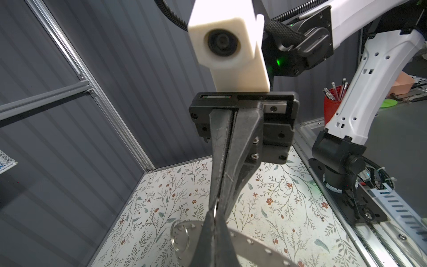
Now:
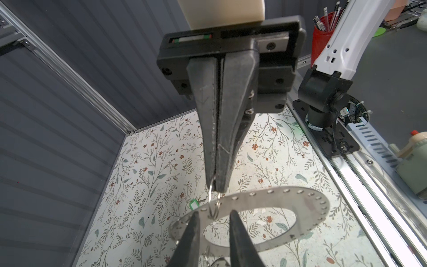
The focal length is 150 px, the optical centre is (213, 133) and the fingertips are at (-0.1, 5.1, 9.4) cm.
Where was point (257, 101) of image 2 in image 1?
[263, 149]
